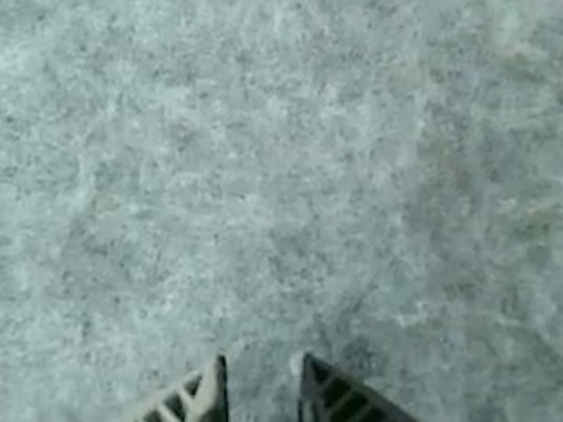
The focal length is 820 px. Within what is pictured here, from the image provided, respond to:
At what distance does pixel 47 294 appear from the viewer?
0.148 m

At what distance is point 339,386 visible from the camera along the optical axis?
0.120 m

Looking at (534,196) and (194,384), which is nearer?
(194,384)

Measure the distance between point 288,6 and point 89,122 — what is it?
0.044 m

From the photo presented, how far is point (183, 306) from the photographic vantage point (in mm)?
146

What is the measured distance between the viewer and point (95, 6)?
16.2cm

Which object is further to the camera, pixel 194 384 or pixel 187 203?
pixel 187 203

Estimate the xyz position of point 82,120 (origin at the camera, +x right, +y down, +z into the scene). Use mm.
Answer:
(-37, -17, 155)

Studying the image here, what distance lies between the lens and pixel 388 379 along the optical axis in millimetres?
142

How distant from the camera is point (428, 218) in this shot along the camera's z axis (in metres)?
0.149

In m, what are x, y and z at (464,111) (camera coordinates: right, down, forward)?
(0.034, -0.018, 0.154)

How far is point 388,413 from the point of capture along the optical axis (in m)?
0.110

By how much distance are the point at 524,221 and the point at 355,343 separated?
3.8 cm

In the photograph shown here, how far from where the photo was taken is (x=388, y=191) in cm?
15.1

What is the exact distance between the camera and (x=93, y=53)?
0.159 meters

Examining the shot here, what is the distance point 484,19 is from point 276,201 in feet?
0.175

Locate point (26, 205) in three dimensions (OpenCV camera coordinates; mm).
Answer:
(-46, -1, 152)

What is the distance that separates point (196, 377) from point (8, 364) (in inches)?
1.67

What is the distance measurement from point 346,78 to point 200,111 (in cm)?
2.8

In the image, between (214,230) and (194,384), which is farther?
(214,230)

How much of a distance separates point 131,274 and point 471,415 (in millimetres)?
65
